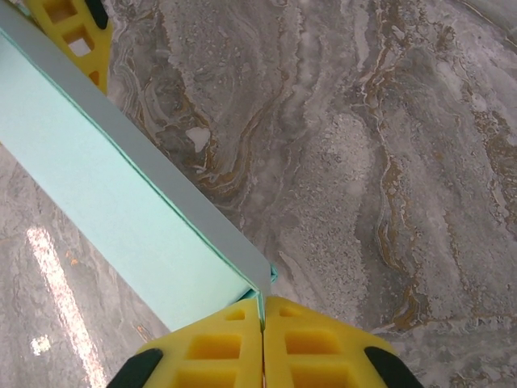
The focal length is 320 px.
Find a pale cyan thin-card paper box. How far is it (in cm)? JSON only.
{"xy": [189, 264], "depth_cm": 9.6}
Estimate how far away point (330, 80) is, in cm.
26.8
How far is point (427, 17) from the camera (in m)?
0.29
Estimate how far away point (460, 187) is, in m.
0.24
